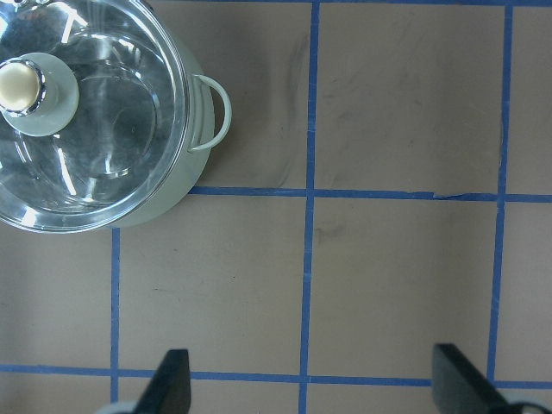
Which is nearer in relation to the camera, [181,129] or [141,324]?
[181,129]

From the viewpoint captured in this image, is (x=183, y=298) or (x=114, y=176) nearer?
(x=114, y=176)

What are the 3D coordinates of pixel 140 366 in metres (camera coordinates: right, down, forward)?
(-0.182, 0.209, 0.512)

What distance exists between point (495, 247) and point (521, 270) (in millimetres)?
44

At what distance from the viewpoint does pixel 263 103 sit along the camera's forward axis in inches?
19.26

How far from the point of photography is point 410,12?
0.479 meters

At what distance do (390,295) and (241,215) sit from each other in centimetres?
21.1

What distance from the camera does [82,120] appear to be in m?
0.375

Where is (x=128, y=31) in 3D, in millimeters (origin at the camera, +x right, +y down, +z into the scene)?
(-149, -168, 386)

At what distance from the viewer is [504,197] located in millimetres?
489

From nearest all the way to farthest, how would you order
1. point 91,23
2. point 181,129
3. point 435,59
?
point 181,129
point 91,23
point 435,59

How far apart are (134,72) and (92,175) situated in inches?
4.34

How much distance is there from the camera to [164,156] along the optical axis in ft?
1.226

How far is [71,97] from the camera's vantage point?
1.093ft

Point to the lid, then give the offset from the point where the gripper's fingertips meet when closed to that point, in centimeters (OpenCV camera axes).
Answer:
(104, 139), offset (-18.1, -12.3, 22.5)

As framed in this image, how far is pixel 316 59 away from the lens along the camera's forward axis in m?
0.485

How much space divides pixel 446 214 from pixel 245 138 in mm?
265

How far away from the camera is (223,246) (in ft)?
1.641
